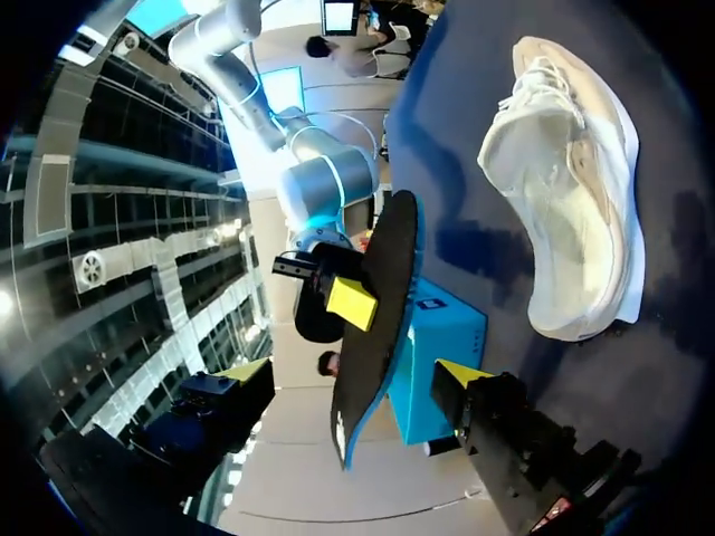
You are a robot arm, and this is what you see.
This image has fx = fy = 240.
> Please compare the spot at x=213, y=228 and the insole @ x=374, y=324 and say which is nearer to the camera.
Between the spot at x=213, y=228 and the insole @ x=374, y=324, the one closer to the camera is the insole @ x=374, y=324.
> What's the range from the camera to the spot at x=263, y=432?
The range from the camera to the spot at x=263, y=432 is 1.64 m.
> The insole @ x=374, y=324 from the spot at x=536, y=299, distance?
The real-world distance between the insole @ x=374, y=324 and the spot at x=536, y=299 is approximately 0.12 m.
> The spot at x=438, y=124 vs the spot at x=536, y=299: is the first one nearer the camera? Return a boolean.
false
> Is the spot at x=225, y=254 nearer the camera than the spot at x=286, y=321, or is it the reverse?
When the spot at x=225, y=254 and the spot at x=286, y=321 are compared by distance to the camera, the closer is the spot at x=286, y=321.
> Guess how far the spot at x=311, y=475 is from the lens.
Relative to the camera, the spot at x=311, y=475 sits at a depth of 1.23 m.
